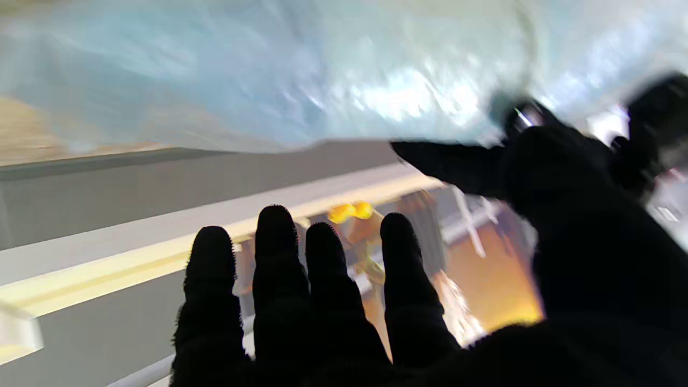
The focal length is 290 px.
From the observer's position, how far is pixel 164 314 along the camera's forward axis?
329mm

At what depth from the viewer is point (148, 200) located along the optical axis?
350 millimetres

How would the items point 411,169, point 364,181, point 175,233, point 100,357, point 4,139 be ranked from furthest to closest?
1. point 411,169
2. point 364,181
3. point 175,233
4. point 100,357
5. point 4,139

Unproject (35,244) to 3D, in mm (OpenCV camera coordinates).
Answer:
(-303, 50, 283)

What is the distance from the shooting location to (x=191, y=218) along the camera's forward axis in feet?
1.218

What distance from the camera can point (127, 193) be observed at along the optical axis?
1.116ft

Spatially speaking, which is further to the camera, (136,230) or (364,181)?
(364,181)

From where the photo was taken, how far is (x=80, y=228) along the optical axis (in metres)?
0.307

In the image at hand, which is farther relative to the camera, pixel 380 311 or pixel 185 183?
pixel 380 311

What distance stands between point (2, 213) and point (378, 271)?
476 millimetres

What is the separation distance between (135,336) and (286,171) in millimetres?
281

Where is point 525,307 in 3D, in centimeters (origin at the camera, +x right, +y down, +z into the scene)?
(51.6, 32.6, 82.8)

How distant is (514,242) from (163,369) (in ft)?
2.996

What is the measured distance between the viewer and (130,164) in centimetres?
35.0

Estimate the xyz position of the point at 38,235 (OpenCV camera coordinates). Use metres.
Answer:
(-0.302, 0.042, 0.286)

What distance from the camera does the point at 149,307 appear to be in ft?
1.059

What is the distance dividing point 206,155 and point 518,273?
876 mm

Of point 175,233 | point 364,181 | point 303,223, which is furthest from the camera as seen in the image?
point 364,181

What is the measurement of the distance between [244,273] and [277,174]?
0.155m

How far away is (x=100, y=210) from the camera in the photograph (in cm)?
32.0

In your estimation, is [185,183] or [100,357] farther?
[185,183]

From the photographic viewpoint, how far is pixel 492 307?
2.376 ft

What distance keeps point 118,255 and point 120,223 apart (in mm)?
35
